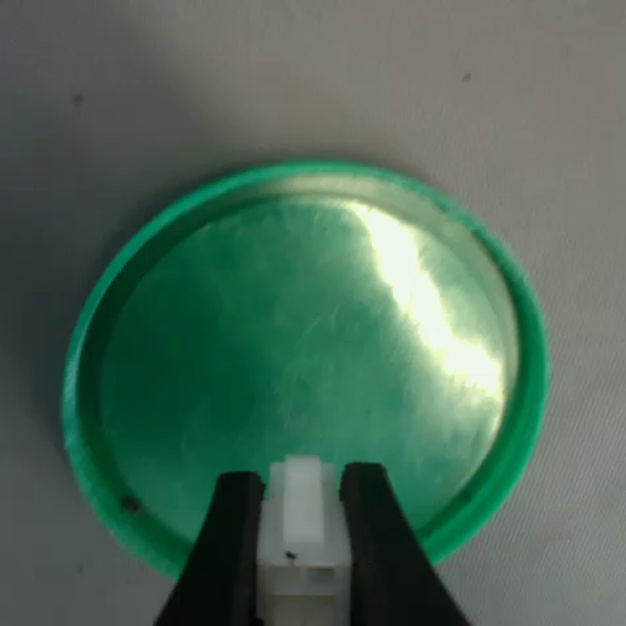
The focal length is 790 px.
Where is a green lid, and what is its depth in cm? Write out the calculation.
Pixel: (300, 354)
Edge pixels: (65, 379), (546, 352)
Size in pixels = sqrt((546 - 65)^2 + (379 - 352)^2) = 482 px
Actual size: about 8.8 cm
Depth = focal length * actual size / size in pixels = 790 * 8.8 / 482 = 14.4 cm
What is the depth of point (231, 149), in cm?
13.4
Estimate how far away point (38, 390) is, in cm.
14.6
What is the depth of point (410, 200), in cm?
13.6
